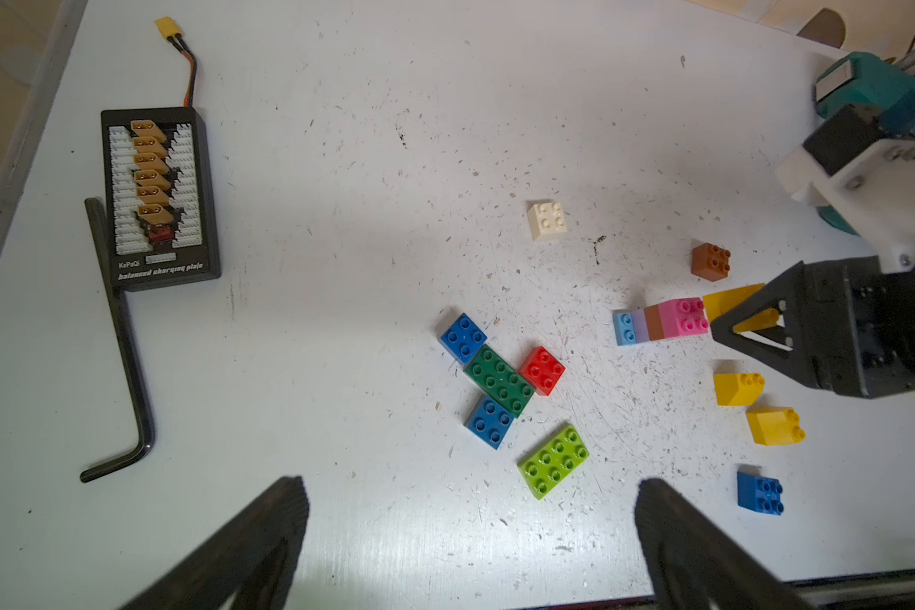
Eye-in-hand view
Would a coin placed midway between the dark green long brick at [495, 375] and the blue square at [758, 491] be on the right of the blue square at [758, 491] in the photo? Format: JSON
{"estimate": "no"}
If the hex key at [126, 459] and the red square at [543, 369] are sorted by x with reverse=False, which ends up last, the hex key at [126, 459] or the red square at [543, 369]? Format: JSON
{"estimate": "the red square"}
Which side of the red square at [543, 369] would I tap, left or right as seen in the image, to move it farther from the blue square at [758, 491]? Format: JSON
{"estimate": "right"}
If the image were flipped left-to-right, on which side of the hex key at [126, 459] would the dark green long brick at [495, 375] be, left or right? Format: JSON
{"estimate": "left"}
With a gradient filter shading the lower part of the frame, which of the blue square at [758, 491] or the red square at [543, 369] receives heavier shading? Format: JSON
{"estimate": "the blue square"}
